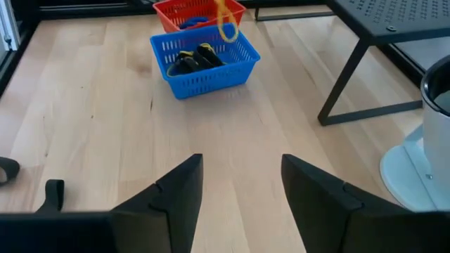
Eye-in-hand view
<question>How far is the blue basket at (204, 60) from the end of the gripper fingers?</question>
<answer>295 mm</answer>
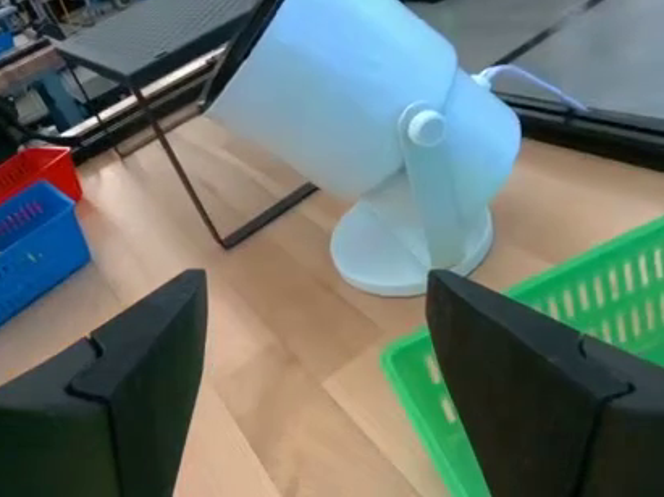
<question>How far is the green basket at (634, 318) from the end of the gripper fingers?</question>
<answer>188 mm</answer>
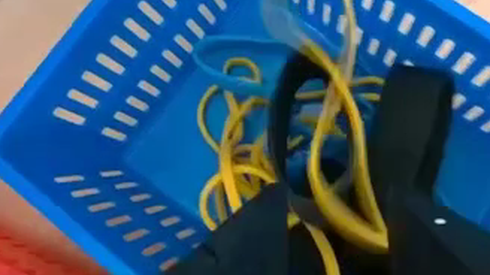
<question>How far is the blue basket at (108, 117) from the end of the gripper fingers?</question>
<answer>98 mm</answer>
